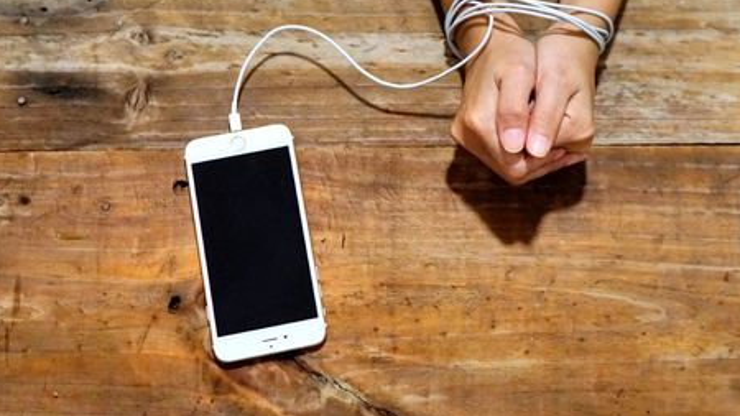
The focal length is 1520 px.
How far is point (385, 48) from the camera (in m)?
1.101
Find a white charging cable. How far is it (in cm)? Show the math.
Location: (449, 27)
Endpoints: (239, 79), (604, 13)
Apparent span = √((604 − 239)² + (79 − 13)²) = 371 px
Real span ≈ 25.8 cm
Depth = focal length × real span / apparent span = 1520 × 25.8 / 371 = 105.7 cm
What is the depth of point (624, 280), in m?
1.058
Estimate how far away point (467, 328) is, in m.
1.052
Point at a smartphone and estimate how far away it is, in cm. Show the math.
Location: (254, 244)
Endpoints: (235, 132), (270, 352)
Apparent span = √((270 − 235)² + (352 − 132)²) = 223 px
Real span ≈ 15.5 cm
Depth = focal length × real span / apparent span = 1520 × 15.5 / 223 = 105.7 cm
